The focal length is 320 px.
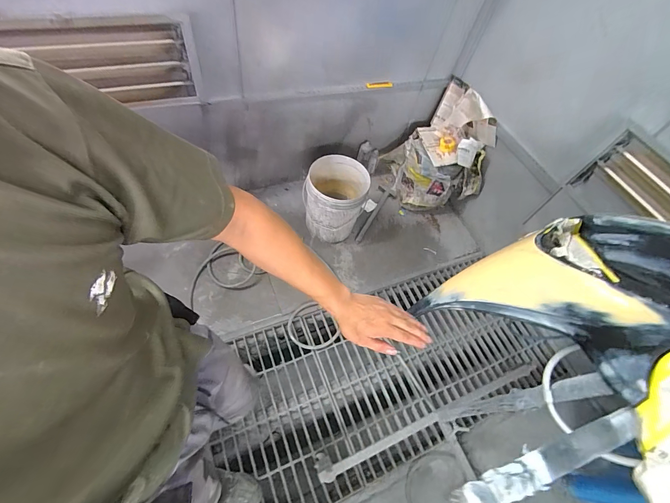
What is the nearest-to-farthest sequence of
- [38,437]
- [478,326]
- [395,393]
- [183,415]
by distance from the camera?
[38,437]
[183,415]
[395,393]
[478,326]

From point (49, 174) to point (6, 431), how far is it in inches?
6.05

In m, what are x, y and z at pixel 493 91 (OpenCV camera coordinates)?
(0.800, -0.805, 1.625)

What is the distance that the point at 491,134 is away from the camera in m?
1.603

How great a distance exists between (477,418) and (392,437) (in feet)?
1.423

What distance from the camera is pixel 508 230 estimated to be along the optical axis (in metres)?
1.655

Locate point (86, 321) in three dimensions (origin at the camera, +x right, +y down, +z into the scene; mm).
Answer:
(-174, 49, 226)

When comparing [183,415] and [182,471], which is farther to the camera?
[182,471]

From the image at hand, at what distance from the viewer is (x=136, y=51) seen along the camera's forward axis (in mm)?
932

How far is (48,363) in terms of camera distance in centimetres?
20.3

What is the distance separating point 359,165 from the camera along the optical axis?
1.513 metres

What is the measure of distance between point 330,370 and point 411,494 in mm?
534

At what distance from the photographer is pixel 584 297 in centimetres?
60.1

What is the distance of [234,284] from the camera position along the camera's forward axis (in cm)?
148.1

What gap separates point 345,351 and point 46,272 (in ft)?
4.440

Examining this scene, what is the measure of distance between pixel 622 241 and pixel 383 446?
0.981 metres

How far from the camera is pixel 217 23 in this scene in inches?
40.35

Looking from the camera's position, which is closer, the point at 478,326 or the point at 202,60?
the point at 202,60

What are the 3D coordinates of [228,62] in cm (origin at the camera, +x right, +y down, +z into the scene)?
(-37.8, -67.6, 115.2)

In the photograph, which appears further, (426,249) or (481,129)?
(426,249)

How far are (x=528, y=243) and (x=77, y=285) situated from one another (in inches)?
33.51

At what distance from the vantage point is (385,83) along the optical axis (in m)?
1.505

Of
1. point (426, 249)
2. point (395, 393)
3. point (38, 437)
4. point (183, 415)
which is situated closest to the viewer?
point (38, 437)
